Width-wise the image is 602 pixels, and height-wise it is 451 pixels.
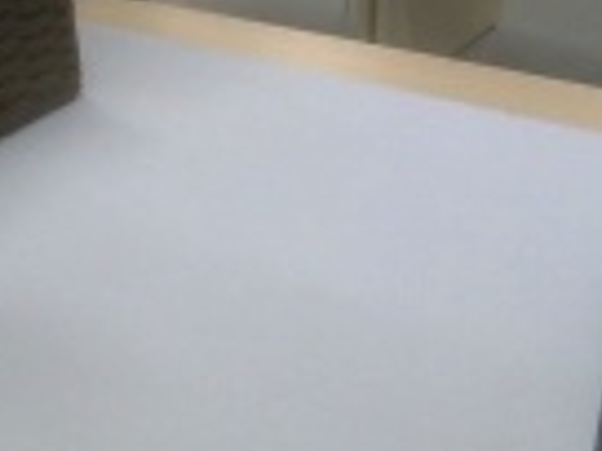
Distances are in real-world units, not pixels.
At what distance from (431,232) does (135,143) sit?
0.161 metres

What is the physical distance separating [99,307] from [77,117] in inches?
7.00

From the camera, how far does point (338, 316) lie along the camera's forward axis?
36.7 centimetres

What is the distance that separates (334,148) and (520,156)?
0.085 metres

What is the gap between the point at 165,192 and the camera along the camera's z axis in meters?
0.443

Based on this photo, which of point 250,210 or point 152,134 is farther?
point 152,134

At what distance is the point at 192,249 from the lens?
403 mm

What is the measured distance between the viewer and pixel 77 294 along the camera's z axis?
37.5 cm

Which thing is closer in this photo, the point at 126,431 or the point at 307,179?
the point at 126,431

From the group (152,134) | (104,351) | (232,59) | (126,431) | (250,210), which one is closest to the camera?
(126,431)

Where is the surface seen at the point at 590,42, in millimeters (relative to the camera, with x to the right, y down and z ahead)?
(643, -417, 2374)

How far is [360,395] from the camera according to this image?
0.329m

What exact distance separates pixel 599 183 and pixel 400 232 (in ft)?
0.315

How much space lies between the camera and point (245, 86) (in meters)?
0.544

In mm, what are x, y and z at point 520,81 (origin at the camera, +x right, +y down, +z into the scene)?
(122, -82, 590)

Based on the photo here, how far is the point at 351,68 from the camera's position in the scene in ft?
2.012

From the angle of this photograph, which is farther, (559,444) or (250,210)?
(250,210)

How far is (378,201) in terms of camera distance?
43.8cm

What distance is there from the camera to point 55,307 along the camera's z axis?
1.204ft

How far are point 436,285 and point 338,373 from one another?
6.6cm

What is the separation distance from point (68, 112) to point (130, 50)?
3.43 inches

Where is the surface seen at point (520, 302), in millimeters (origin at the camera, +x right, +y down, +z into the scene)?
(78, 29, 376)

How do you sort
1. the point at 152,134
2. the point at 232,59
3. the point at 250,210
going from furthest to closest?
1. the point at 232,59
2. the point at 152,134
3. the point at 250,210
